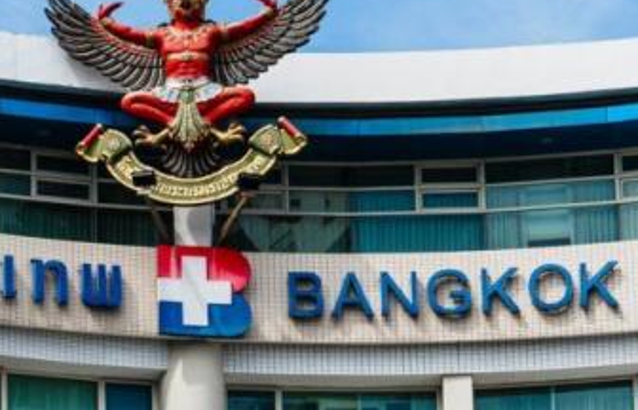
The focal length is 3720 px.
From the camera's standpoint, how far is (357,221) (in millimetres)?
65094

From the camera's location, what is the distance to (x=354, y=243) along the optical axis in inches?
2553

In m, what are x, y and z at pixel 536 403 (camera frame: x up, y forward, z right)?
(-3.39, 63.62, 3.71)

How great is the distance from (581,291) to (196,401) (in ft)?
22.4

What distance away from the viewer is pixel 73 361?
61.8m

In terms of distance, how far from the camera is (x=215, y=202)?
6239 centimetres

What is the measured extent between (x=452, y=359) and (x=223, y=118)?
5.66 metres

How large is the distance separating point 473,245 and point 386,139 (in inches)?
94.6

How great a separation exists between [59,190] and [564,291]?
29.1ft

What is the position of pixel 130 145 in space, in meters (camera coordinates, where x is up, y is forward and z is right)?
(1.00, 62.10, -3.16)

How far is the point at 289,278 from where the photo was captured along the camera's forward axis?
63148 millimetres

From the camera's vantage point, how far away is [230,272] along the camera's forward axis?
62660 millimetres

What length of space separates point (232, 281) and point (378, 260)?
8.66ft

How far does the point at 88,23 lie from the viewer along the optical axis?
63.1 meters

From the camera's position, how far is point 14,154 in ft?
210

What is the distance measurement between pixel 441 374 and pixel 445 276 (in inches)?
66.4

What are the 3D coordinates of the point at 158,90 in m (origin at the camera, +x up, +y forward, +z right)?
(1.95, 62.94, -2.72)

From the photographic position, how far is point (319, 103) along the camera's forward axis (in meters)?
64.1
